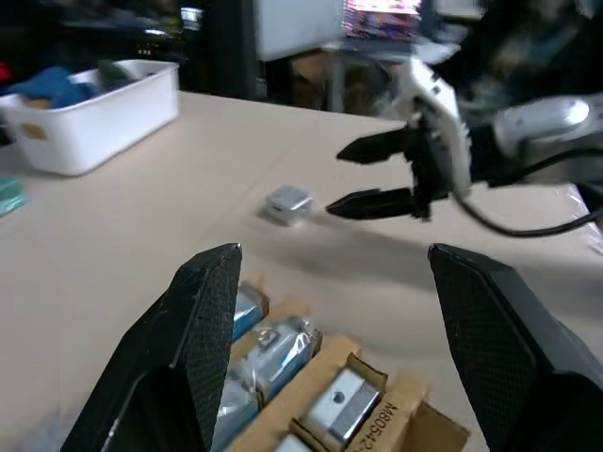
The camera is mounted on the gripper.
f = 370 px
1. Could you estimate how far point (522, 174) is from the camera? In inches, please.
About 11.1in from the camera.
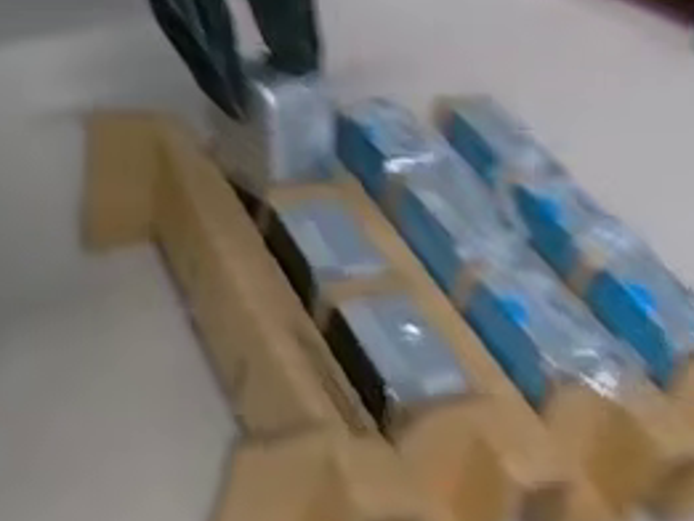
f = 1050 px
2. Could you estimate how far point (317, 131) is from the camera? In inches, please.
About 13.5in from the camera.
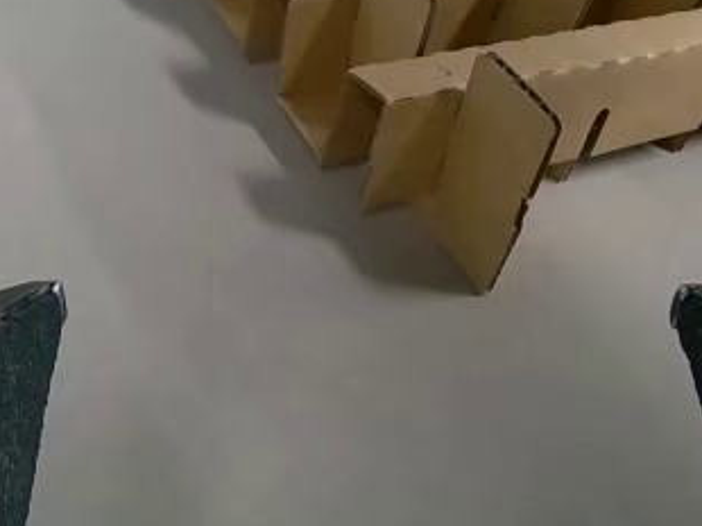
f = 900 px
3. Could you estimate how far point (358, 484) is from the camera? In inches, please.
About 6.1in from the camera.
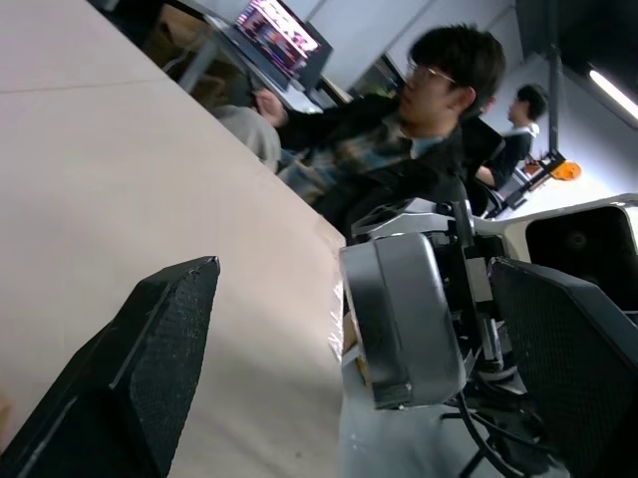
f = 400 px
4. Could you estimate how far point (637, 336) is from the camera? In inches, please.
About 2.5in from the camera.
